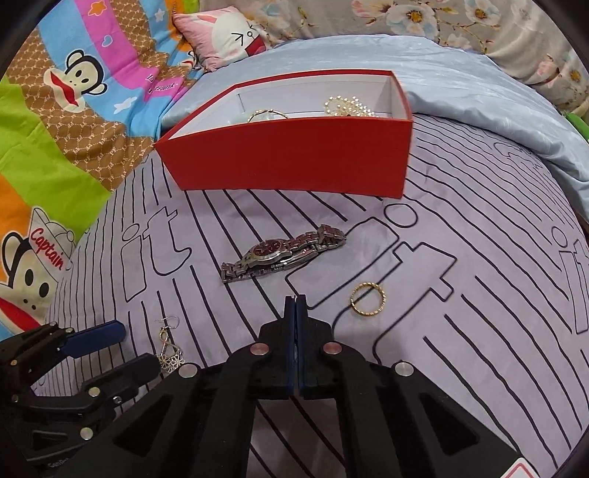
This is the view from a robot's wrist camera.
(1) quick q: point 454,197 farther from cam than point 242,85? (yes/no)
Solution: No
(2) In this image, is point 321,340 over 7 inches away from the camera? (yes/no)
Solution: No
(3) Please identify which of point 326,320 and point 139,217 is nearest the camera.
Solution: Point 326,320
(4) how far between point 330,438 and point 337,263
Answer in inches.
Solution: 4.1 inches
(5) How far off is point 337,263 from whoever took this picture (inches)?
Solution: 5.6 inches
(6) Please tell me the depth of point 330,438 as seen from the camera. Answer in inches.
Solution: 3.2 inches
